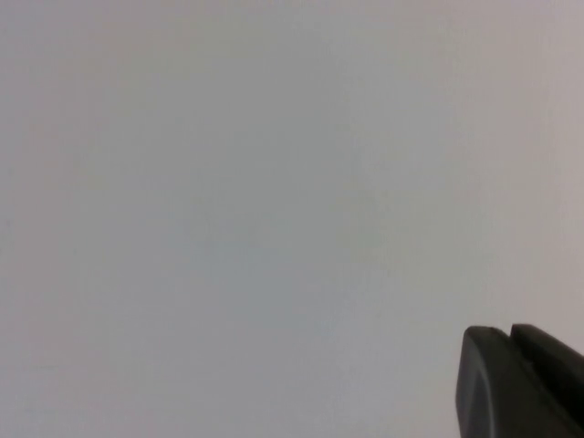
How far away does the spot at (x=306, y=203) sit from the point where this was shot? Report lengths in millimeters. 369 millimeters
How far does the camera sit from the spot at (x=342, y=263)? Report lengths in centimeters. 36.7 centimeters
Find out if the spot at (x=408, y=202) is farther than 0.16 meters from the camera yes
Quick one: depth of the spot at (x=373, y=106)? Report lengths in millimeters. 370 millimeters
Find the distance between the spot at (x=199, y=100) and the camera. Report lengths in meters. 0.373 meters
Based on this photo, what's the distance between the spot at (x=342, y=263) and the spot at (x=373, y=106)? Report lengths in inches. 4.2 inches
